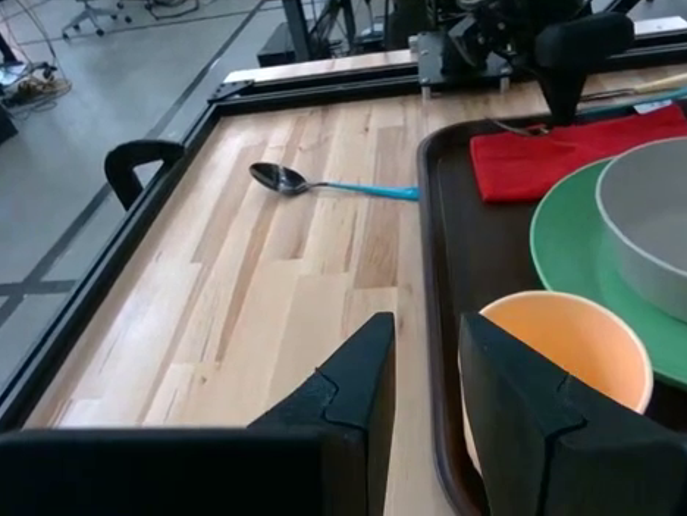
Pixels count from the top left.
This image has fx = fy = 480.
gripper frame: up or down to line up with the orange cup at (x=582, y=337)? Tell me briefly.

Move the gripper down.

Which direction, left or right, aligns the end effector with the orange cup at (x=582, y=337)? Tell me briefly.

The answer is right.

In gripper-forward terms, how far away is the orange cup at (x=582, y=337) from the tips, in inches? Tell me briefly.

Roughly 5.1 in ahead of the tips.

